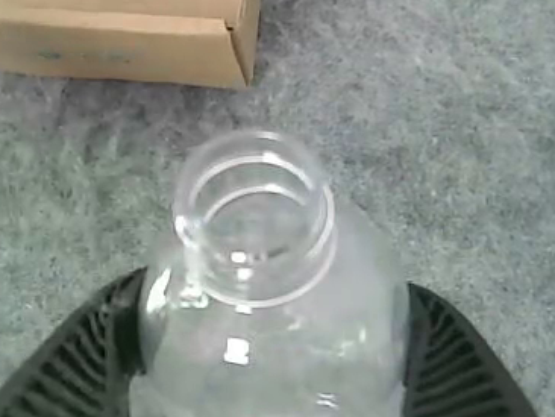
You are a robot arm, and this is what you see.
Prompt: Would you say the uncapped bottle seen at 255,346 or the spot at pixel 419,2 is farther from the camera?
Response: The spot at pixel 419,2, it's more distant.

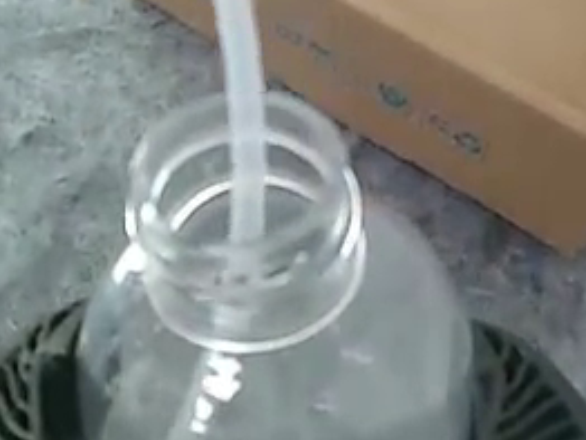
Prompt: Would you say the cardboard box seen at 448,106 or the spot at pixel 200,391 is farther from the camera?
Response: The cardboard box seen at 448,106, it's more distant.

